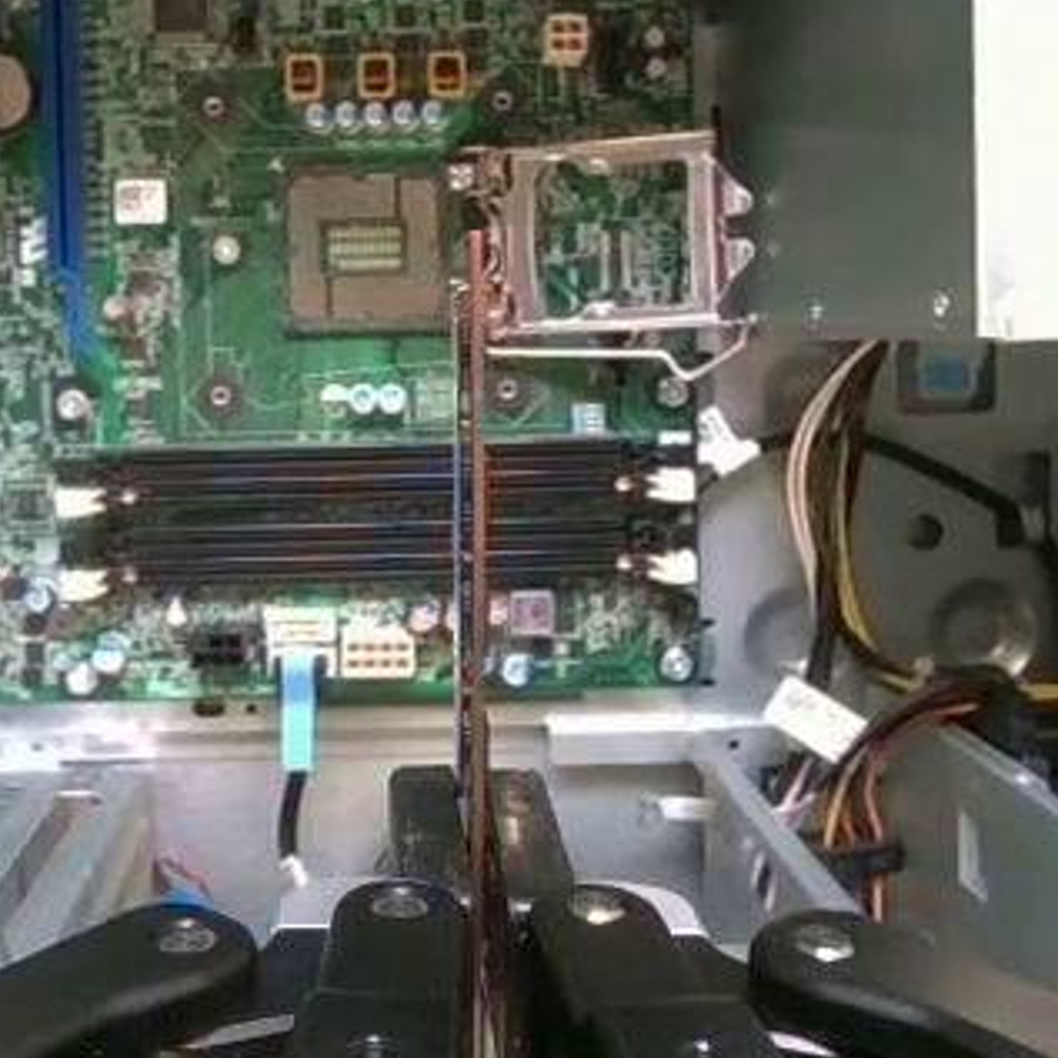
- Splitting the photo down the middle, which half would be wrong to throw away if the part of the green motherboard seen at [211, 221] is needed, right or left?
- left
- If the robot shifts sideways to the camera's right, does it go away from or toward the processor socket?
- away from
